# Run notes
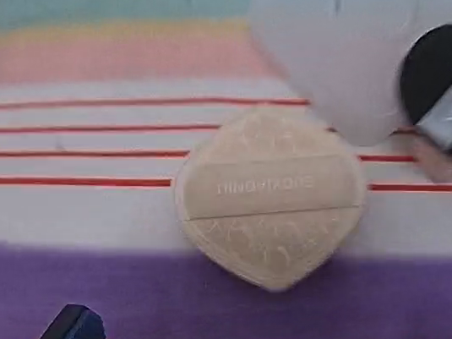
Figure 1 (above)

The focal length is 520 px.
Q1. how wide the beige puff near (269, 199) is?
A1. The beige puff near (269, 199): about 2.5 inches.

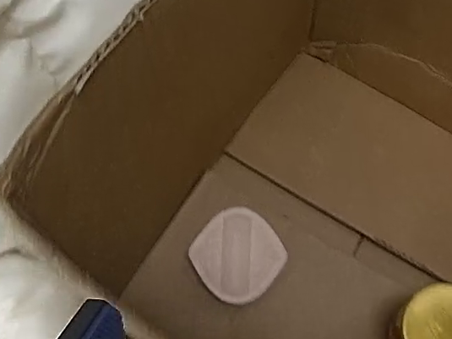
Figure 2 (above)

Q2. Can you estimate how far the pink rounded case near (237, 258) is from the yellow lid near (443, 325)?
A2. Estimated: 5.9 inches.

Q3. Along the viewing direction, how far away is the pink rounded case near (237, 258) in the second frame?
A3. 14.3 inches.

